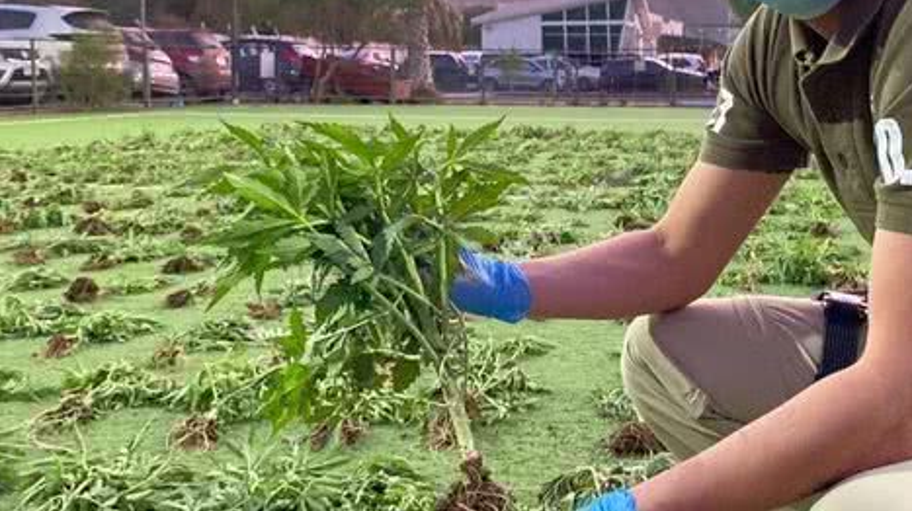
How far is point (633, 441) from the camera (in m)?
3.131
